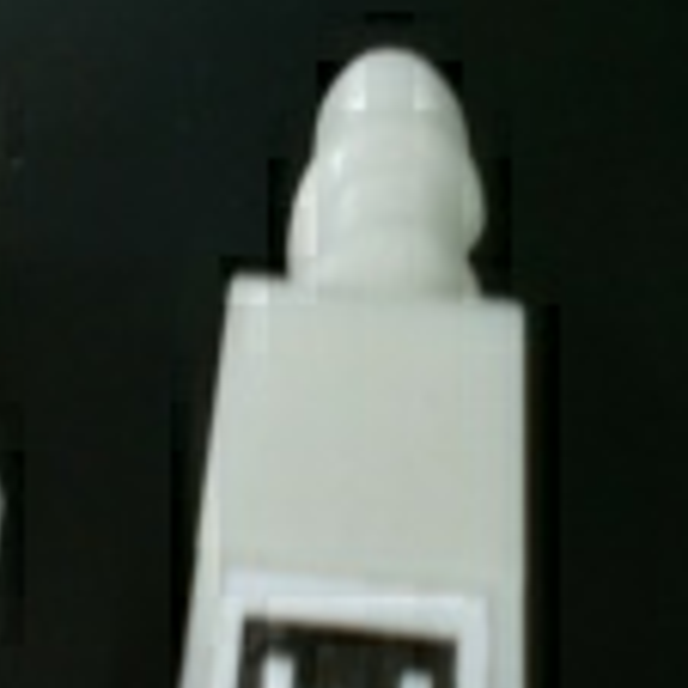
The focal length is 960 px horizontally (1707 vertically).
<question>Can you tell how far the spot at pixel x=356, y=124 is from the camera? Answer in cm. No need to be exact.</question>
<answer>About 12 cm from the camera.</answer>
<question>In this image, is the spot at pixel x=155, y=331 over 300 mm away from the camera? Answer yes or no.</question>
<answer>no</answer>
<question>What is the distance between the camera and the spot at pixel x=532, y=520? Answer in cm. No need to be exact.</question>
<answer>12 cm or so.</answer>
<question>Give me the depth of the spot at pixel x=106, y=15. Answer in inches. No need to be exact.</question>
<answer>That's 6 in.</answer>
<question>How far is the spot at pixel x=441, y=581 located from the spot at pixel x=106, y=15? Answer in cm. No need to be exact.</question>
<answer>About 9 cm, straight-line.</answer>
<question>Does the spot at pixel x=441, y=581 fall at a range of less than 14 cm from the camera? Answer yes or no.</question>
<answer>yes</answer>
